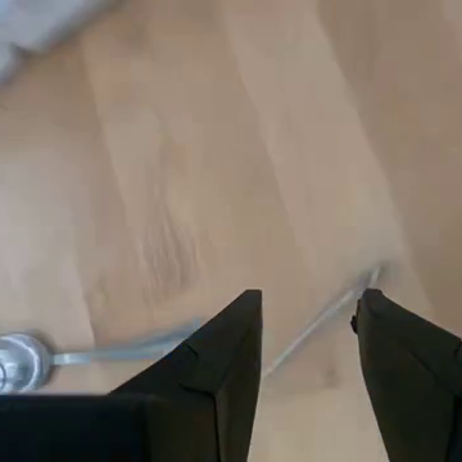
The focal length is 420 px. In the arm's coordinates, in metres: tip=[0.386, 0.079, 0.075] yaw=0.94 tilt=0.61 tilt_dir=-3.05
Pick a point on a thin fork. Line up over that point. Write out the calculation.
Thin fork: at (321, 325)
Spot straight below the gripper: (378, 294)
Gap right in the image ≈ -0.025 m
Gap up in the image ≈ -0.015 m
Image right, in the arm's axes = (cos(yaw), sin(yaw)) = (cos(0.94), sin(0.94)) = (0.590, 0.808)
Image up, in the arm's axes = (-sin(yaw), cos(yaw)) = (-0.808, 0.590)
Move = gap right × image right + gap up × image up = -0.025 × (0.590, 0.808) + (-0.015) × (-0.808, 0.590) = (-0.003, -0.029) m
Target = tip + move = (0.386, 0.079) + (-0.003, -0.029) = (0.383, 0.050) m
Distance to move = √((-0.003)² + (-0.029)²) = 0.029 m
Already lined up (within 0.02 m)? 0.029 ≥ 0.02, so no
